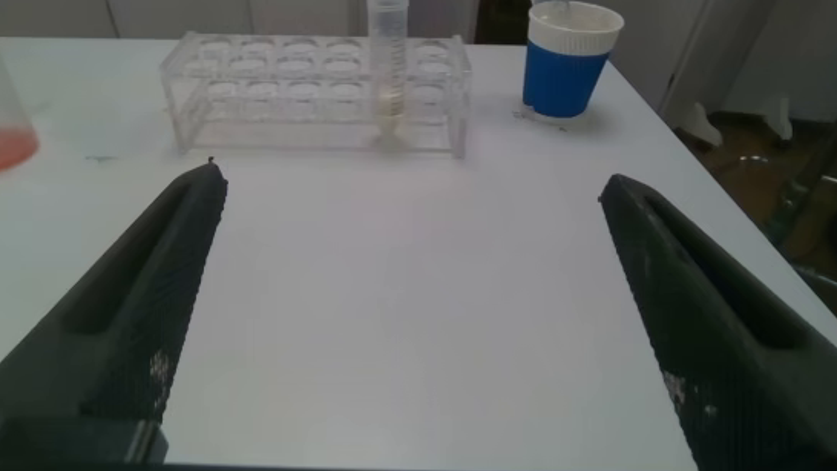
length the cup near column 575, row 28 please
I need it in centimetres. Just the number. 10
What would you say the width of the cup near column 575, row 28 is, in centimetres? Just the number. 6
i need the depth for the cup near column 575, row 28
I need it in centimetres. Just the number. 43
